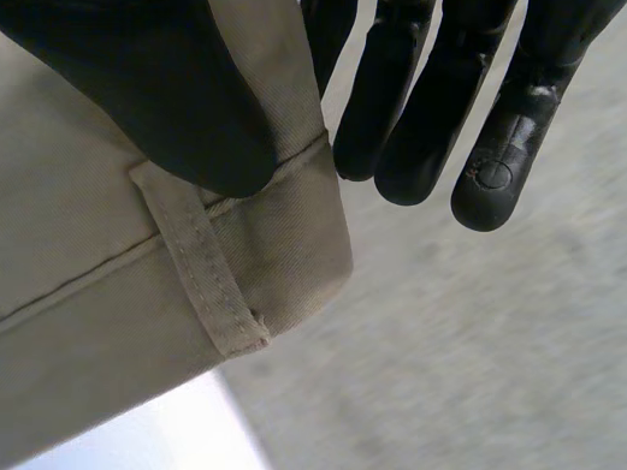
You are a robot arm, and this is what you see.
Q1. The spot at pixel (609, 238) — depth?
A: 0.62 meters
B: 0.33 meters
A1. A: 0.62 meters

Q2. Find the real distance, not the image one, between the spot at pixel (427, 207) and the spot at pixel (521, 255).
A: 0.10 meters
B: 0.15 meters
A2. B: 0.15 meters

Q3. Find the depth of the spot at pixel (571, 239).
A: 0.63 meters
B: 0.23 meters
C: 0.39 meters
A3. A: 0.63 meters

